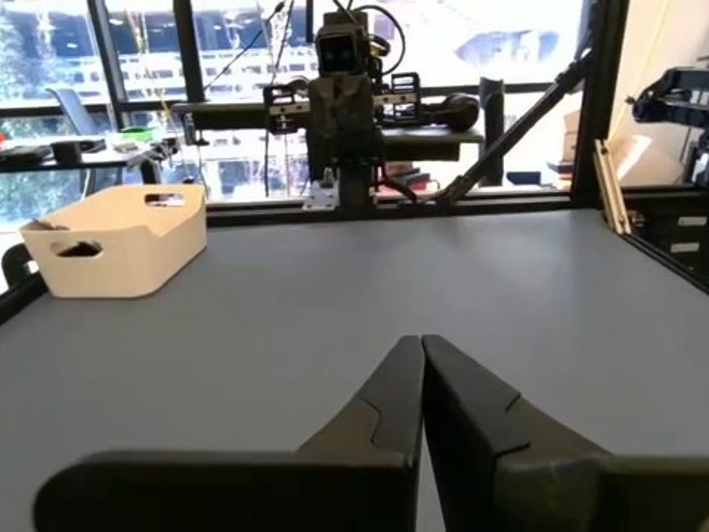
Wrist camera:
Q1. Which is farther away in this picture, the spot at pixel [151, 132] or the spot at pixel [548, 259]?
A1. the spot at pixel [151, 132]

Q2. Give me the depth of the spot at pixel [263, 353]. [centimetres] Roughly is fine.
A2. 41 cm

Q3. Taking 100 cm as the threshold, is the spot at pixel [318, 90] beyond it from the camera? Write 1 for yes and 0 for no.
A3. 0

